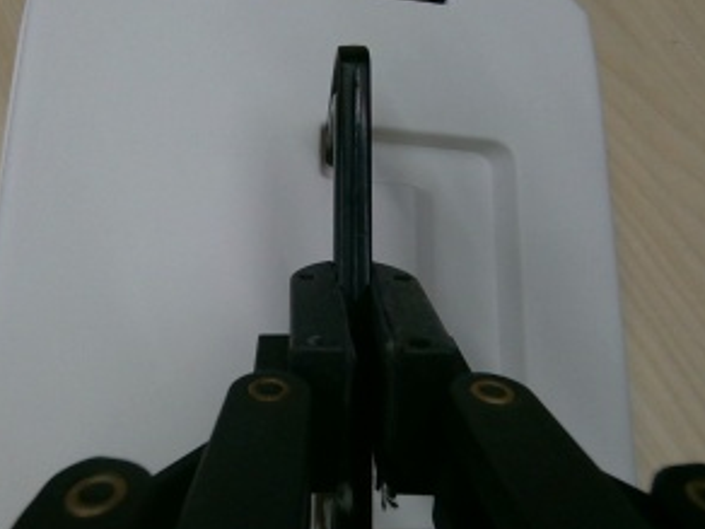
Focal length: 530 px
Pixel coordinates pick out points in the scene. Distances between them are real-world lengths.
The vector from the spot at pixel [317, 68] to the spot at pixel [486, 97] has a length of 0.065 m.
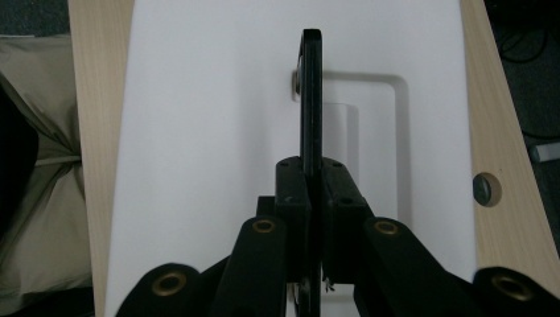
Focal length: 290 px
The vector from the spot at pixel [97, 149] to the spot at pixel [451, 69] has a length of 0.364 m.
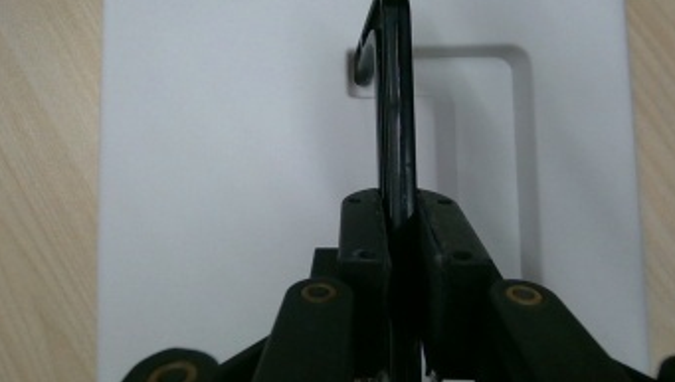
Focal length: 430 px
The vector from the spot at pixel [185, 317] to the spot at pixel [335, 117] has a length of 0.074 m.
